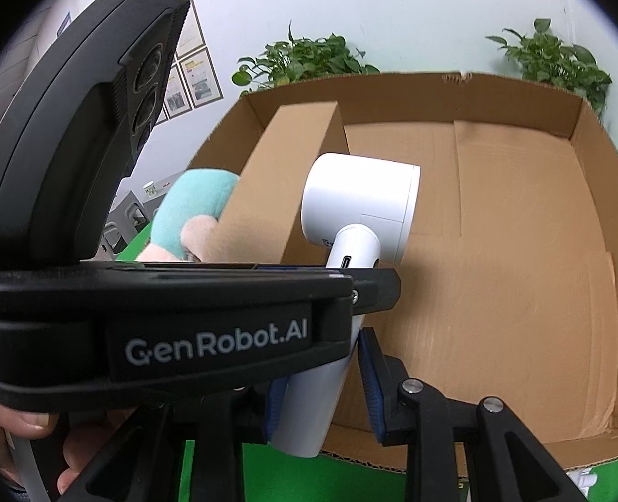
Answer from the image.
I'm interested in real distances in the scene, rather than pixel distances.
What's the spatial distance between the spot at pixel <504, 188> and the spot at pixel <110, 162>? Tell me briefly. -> Best guess: 30.7 centimeters.
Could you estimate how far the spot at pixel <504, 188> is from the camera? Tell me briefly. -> Its depth is about 22.3 centimeters.
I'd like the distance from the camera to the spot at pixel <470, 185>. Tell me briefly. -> Close to 23.8 centimeters.
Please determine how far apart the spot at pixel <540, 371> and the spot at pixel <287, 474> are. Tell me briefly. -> Roughly 21.6 centimeters.
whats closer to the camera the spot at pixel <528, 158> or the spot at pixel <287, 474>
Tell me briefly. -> The closer one is the spot at pixel <287, 474>.
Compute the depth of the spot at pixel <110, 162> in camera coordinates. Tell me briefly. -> Estimated at 6.4 centimeters.
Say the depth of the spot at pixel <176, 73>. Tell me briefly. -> Its depth is about 114.3 centimeters.
